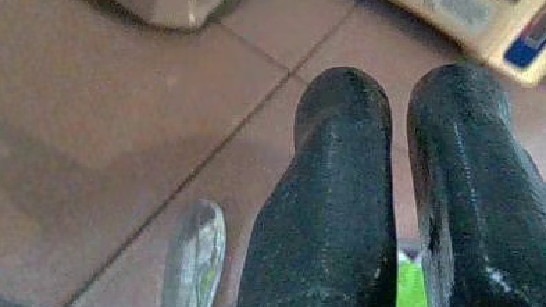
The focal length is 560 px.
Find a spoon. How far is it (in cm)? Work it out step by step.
Pixel: (191, 257)
Endpoints: (165, 267), (218, 279)
Span in the image = √((218 - 165)² + (279 - 267)²) = 54 px
True span ≈ 1.8 cm
Depth = focal length · true span / span in the image = 560 · 1.8 / 54 = 18.7 cm
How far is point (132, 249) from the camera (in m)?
0.188
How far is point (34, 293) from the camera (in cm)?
16.5
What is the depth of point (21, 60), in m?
0.221
